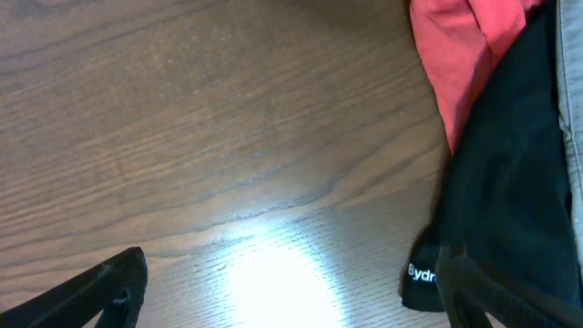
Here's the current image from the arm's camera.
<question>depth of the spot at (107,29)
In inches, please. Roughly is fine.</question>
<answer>9 inches</answer>
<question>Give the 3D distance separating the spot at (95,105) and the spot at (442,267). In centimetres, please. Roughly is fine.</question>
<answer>28 centimetres</answer>
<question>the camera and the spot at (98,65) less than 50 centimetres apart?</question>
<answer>yes</answer>
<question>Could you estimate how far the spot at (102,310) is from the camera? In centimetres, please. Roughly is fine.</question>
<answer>8 centimetres</answer>
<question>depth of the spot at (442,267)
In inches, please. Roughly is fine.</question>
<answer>4 inches</answer>
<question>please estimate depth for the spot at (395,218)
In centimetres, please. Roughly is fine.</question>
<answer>26 centimetres</answer>
